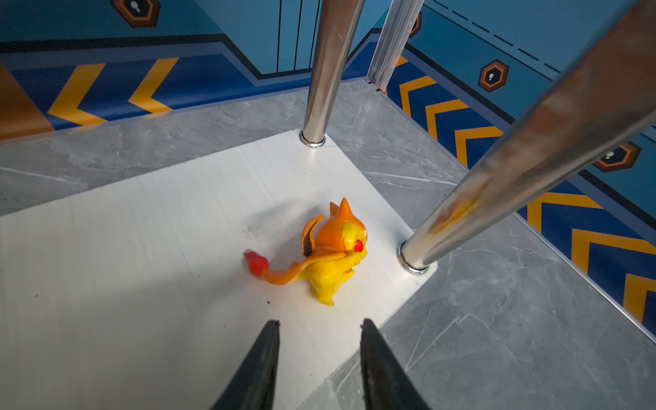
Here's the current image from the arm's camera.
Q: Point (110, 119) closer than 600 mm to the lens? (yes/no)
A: Yes.
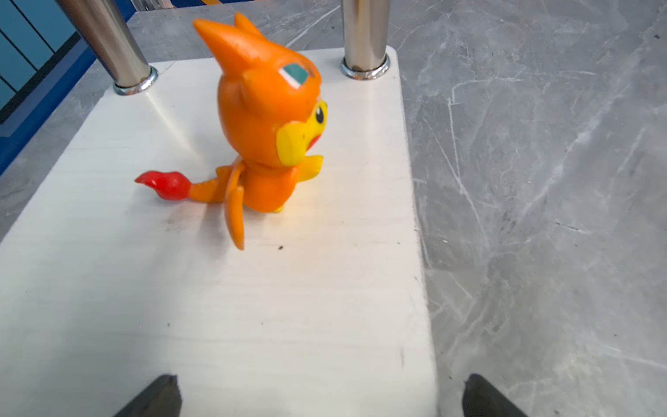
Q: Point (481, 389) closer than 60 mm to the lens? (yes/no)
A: No.
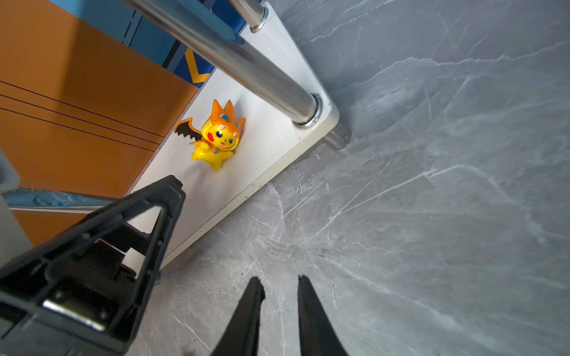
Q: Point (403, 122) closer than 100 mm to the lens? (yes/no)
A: No.
